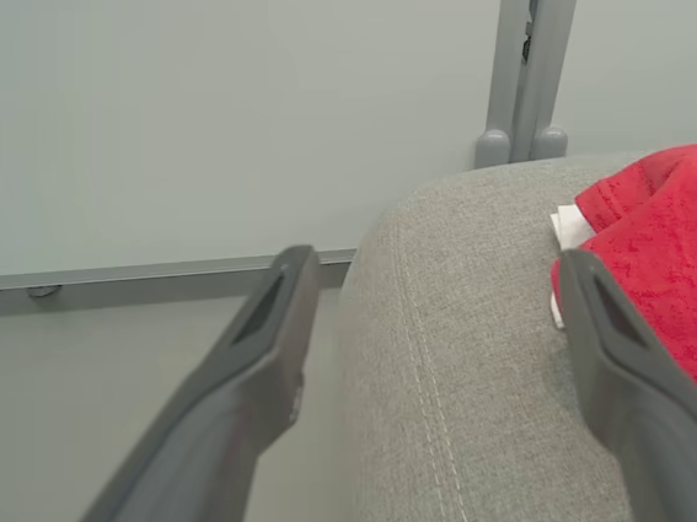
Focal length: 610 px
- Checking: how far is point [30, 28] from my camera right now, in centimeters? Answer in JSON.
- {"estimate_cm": 55.4}
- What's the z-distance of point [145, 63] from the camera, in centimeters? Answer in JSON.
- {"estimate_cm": 58.2}
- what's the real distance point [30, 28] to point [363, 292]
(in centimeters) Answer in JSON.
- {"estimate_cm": 41.6}
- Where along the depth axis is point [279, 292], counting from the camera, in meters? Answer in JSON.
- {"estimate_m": 0.099}
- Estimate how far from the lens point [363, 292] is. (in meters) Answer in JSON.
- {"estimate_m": 0.370}
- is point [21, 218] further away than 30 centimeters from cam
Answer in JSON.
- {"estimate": true}
